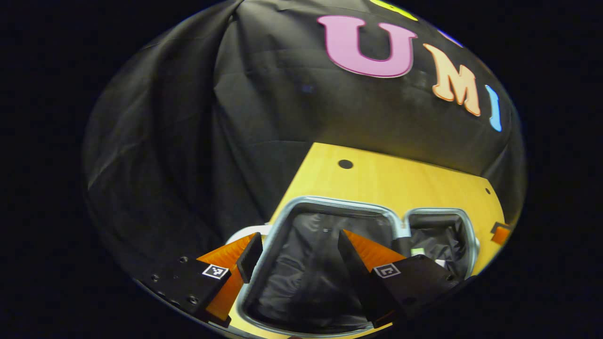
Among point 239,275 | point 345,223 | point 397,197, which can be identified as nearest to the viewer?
point 239,275

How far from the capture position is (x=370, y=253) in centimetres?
8.7

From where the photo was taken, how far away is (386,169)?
1.584 ft

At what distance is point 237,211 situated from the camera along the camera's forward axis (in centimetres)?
72.5

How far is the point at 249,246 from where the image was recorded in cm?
10.1

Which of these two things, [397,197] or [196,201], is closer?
[397,197]

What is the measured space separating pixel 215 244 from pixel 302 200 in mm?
665

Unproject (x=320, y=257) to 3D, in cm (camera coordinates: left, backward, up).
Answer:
(-3.4, -22.1, -17.0)

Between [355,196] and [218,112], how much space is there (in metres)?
0.626

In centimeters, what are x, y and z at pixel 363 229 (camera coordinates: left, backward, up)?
(-12.3, -25.6, -12.7)

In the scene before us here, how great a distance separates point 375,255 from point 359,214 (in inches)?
8.28

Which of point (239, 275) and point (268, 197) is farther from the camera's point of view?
point (268, 197)

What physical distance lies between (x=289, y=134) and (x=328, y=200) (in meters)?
0.433

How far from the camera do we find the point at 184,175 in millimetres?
459

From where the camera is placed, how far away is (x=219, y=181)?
61.5 cm

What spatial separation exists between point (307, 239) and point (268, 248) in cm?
7.9

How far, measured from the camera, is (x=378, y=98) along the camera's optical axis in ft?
1.320

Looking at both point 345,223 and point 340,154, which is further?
point 340,154

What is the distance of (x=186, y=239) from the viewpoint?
1.488ft

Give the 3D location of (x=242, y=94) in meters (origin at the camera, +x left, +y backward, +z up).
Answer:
(0.235, -0.502, 0.355)

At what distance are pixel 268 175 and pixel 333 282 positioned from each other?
2.114 feet

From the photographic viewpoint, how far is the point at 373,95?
40.3 centimetres

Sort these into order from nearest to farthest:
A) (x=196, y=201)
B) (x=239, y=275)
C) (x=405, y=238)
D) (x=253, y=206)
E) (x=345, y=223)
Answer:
(x=239, y=275) < (x=405, y=238) < (x=345, y=223) < (x=196, y=201) < (x=253, y=206)
